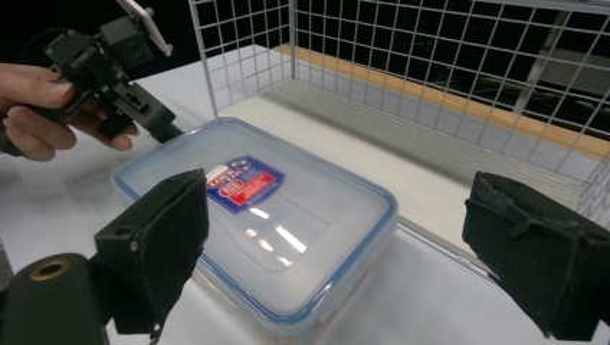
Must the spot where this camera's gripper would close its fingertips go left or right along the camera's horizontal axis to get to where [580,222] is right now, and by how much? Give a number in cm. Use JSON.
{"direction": "right", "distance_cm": 4.8}

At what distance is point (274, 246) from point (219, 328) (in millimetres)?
81

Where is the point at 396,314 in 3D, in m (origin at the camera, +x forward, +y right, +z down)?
(0.221, 0.065, 0.101)

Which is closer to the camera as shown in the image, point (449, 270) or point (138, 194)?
point (138, 194)

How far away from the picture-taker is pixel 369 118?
0.407 metres

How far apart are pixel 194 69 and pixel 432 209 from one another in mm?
489

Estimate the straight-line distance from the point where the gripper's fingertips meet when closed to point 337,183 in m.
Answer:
0.116

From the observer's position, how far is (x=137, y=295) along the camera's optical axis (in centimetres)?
6.4

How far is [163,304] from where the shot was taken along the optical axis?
6.9cm

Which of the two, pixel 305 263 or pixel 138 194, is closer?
pixel 305 263

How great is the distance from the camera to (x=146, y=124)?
0.236m

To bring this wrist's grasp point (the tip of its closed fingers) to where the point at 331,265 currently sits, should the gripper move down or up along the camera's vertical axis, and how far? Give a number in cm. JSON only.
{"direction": "down", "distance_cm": 4.5}

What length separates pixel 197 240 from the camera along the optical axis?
3.36 inches

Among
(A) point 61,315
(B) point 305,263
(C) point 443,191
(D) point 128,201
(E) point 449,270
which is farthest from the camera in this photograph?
(C) point 443,191

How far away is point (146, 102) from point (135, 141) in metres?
0.185

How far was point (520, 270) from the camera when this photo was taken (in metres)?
0.071

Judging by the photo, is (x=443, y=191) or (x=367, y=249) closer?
(x=367, y=249)

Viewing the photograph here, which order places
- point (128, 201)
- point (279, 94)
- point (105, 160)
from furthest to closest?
point (279, 94) → point (105, 160) → point (128, 201)

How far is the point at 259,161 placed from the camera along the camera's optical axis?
0.798 ft

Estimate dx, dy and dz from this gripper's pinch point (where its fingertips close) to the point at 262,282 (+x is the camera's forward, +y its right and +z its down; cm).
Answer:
(5.4, -3.1, 5.2)

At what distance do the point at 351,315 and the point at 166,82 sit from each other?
48.7 cm

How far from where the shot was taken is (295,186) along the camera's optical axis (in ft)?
0.738

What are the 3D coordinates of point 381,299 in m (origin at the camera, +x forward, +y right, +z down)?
(0.229, 0.057, 0.094)

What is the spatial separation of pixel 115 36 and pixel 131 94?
0.092 meters

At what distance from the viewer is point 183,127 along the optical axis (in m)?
0.420

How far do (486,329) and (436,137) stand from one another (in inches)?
8.69

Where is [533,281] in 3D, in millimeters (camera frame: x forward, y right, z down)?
(68, 50, 24)
